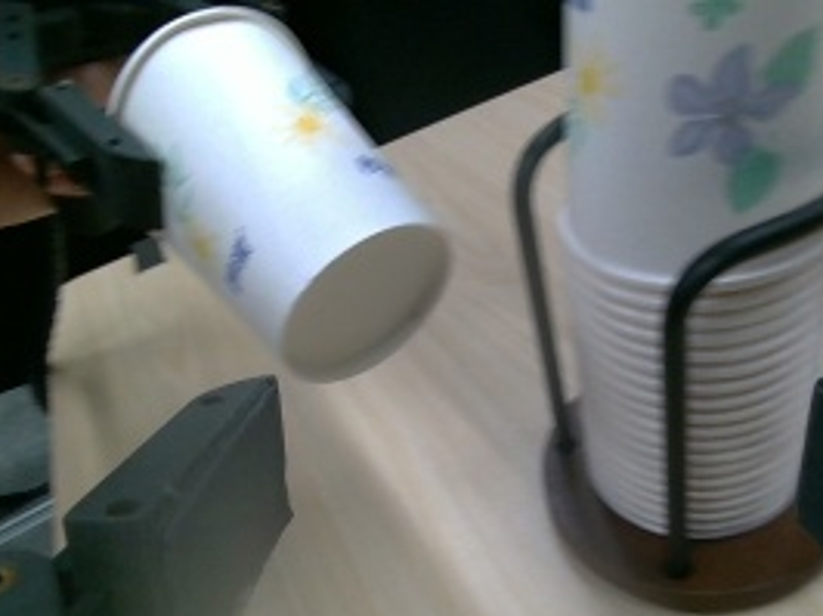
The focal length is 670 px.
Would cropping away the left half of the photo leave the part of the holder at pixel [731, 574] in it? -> yes
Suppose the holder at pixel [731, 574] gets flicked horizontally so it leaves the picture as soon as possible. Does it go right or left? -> right
